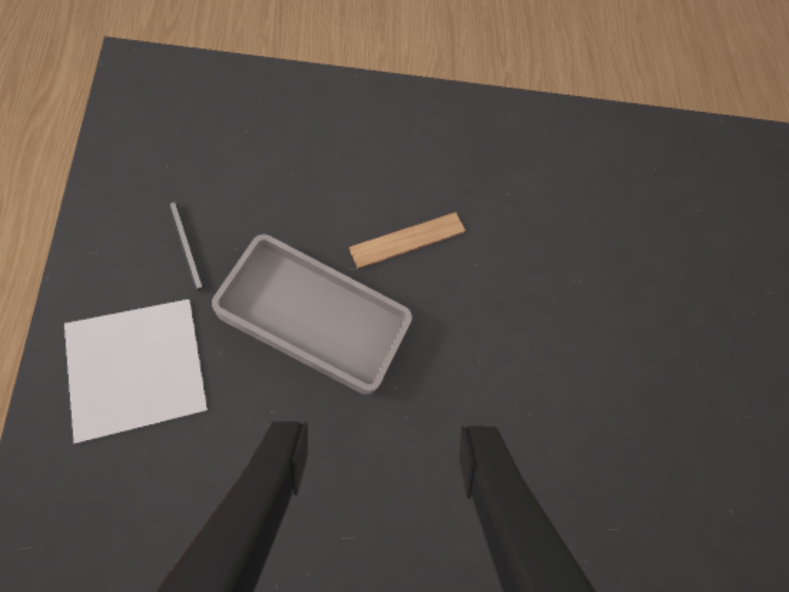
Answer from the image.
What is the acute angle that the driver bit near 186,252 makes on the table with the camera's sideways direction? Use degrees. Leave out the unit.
67

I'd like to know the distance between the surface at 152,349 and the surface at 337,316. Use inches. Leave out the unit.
5

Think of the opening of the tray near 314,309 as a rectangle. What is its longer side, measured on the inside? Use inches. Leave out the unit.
5

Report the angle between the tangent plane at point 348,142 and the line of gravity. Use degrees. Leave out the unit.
90

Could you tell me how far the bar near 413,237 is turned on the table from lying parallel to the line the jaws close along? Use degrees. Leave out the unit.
25

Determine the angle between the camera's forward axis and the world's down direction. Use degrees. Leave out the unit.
21

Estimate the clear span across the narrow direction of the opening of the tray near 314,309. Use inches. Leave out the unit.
2

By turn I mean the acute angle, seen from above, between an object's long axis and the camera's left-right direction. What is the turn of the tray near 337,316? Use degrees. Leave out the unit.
26

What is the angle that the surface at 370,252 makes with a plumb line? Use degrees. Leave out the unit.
89

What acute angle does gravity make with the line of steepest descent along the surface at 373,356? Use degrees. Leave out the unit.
90

